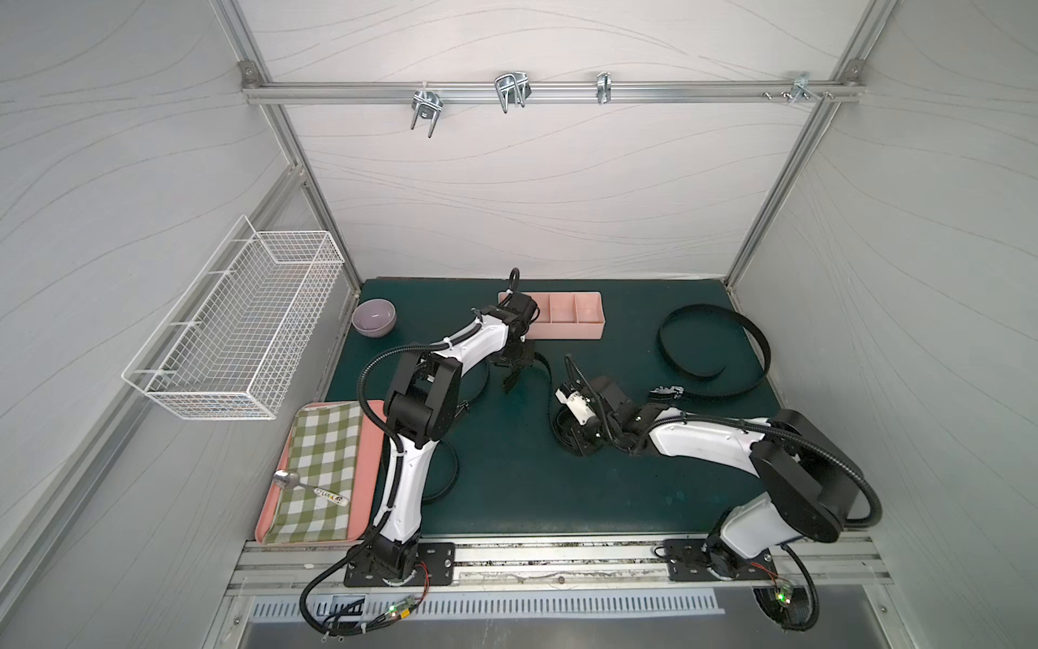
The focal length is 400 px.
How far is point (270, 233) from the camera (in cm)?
77.5
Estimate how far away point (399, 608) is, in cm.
70.0
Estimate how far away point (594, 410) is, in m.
0.722
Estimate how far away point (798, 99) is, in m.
0.800
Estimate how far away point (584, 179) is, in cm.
100.7
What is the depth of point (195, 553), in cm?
65.9
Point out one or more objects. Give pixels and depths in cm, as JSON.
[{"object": "metal spoon", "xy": [283, 478], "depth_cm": 82.8}, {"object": "purple bowl", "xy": [374, 317], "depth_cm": 110.2}, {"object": "horizontal aluminium rail", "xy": [253, 92], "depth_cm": 78.2}, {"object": "black belt right side", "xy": [670, 392], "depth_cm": 95.6}, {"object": "green checked cloth", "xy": [324, 444], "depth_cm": 89.5}, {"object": "white wire basket", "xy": [234, 345], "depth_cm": 69.4}]
